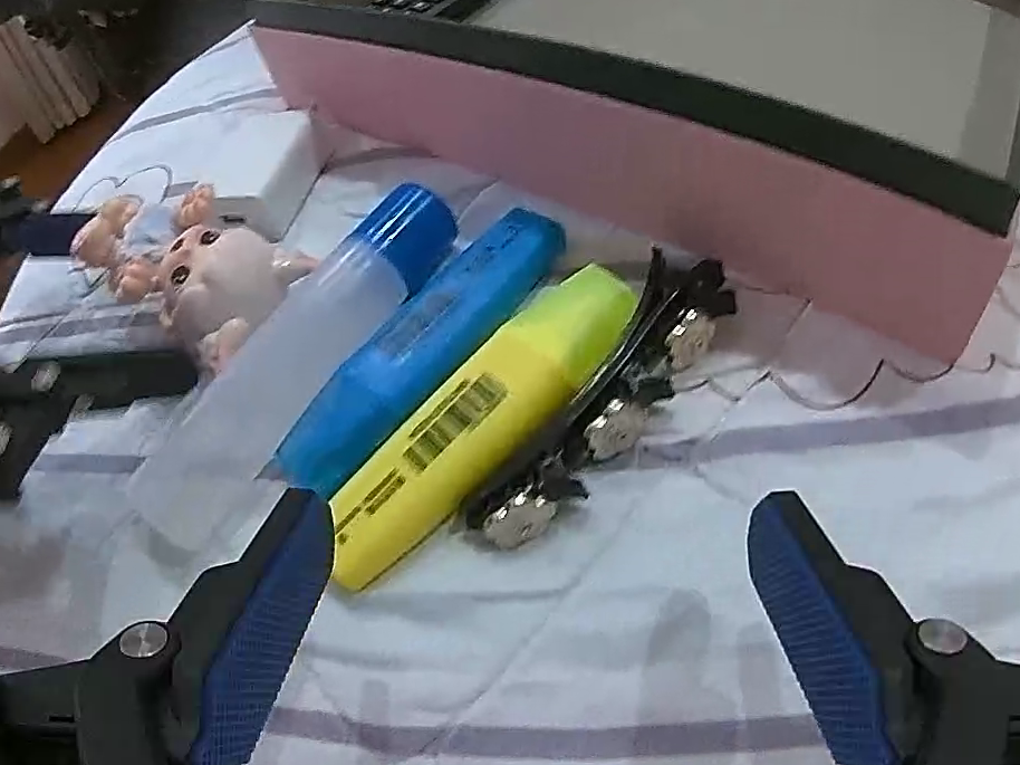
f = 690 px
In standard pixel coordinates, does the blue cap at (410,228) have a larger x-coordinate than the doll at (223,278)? Yes.
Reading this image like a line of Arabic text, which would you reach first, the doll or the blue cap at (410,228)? The blue cap.
